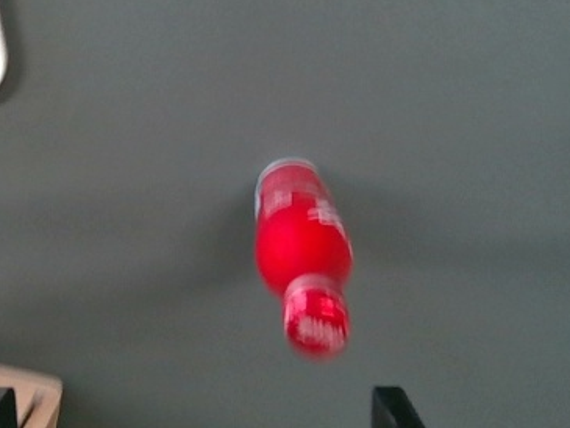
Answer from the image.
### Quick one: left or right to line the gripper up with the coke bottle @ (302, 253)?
Right.

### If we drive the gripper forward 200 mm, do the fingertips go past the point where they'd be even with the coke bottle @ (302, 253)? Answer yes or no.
Yes.

